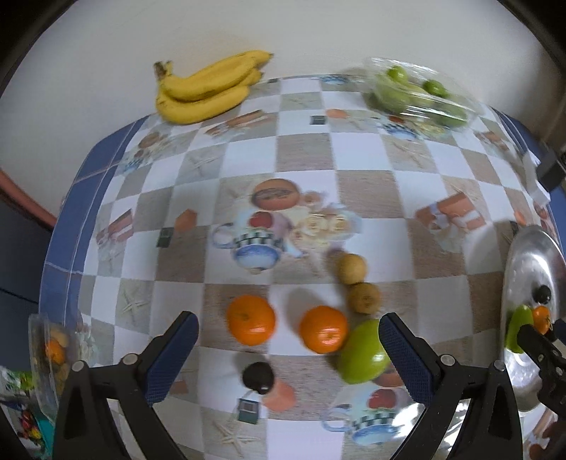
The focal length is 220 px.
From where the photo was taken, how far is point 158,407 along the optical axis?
0.158 metres

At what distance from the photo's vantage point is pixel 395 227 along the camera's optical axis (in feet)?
0.633

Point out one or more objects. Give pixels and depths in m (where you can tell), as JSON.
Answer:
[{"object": "snack bag", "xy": [28, 420]}, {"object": "dark plum", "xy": [258, 376], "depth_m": 0.148}, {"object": "green mango", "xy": [362, 353], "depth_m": 0.132}]

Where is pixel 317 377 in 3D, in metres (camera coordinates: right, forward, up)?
(0.025, 0.158, -0.107)

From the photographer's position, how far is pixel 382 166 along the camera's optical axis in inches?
8.60

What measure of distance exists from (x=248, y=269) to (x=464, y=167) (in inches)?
12.01

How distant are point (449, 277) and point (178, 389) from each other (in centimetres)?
29.0

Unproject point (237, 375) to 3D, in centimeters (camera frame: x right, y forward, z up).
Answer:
(-4.4, 16.6, -11.2)

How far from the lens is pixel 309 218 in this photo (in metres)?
0.208

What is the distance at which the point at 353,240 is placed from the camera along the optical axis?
19.5cm

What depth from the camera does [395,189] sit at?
0.206 metres

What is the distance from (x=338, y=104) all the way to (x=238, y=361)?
352 millimetres

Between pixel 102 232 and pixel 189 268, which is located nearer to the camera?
pixel 189 268

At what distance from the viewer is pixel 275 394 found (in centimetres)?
15.7

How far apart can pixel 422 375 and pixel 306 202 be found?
18.4 cm

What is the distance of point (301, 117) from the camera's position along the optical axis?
263 millimetres

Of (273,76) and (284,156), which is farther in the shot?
(273,76)

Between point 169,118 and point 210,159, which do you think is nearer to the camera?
point 210,159
